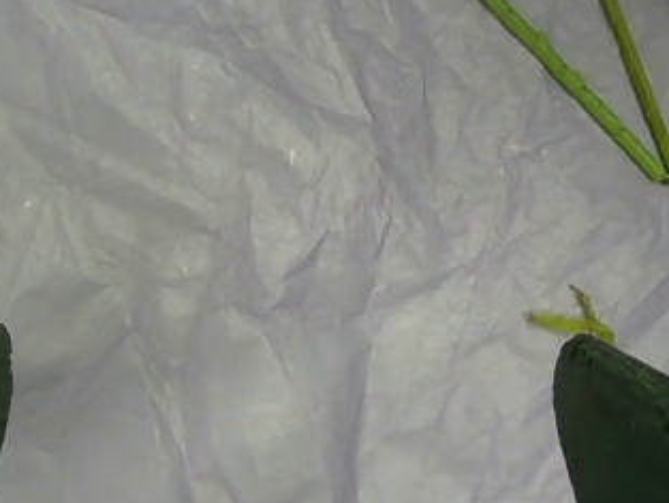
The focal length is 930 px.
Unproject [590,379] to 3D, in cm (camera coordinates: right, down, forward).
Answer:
(3.7, 1.8, 13.4)

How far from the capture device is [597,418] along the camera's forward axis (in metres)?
0.13

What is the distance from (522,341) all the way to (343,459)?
0.07 meters

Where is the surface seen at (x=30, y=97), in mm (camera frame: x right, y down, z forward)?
(-95, -48, 285)

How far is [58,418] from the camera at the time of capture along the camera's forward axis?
0.947 feet

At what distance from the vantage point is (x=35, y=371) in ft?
0.94

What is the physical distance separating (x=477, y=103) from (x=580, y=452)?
0.597 ft

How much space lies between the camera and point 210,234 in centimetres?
29.3

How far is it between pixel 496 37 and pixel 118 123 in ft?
0.41

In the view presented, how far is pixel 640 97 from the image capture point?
309mm

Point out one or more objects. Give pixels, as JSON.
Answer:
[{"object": "small green scrap", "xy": [573, 324]}]

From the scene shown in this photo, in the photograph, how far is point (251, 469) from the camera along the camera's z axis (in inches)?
11.62

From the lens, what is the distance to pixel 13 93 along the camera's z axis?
28.4 cm

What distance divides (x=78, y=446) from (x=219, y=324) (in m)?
0.06

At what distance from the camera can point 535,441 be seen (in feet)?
1.01

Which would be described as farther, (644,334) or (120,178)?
(644,334)
